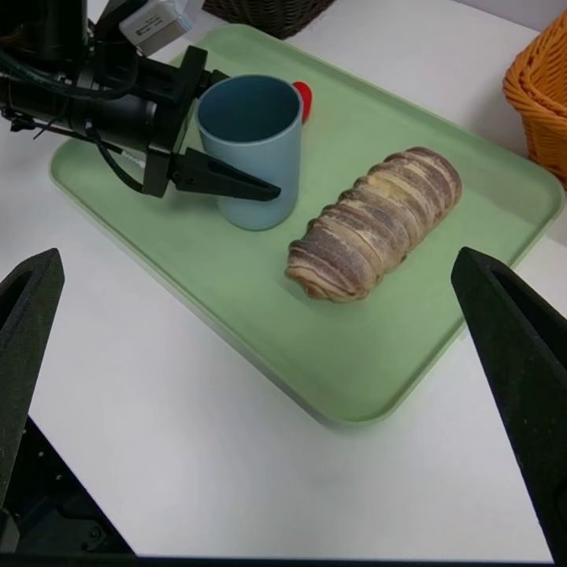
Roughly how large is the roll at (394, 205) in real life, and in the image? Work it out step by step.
True size ~ 14.9 cm
Opposite edges: (304, 291), (445, 158)
Size in pixels = sqrt((445 - 304)**2 + (291 - 158)**2) = 194 px
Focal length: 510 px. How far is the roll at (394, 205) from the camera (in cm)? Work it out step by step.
Distance from the camera = focal length * true size / size in pixels = 510 * 14.9 / 194 = 39.2 cm
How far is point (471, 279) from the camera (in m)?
0.113
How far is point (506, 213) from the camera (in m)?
0.395
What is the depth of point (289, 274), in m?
0.374
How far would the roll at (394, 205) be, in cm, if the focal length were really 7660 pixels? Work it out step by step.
Distance from the camera = focal length * true size / size in pixels = 7660 * 14.9 / 194 = 588.3 cm
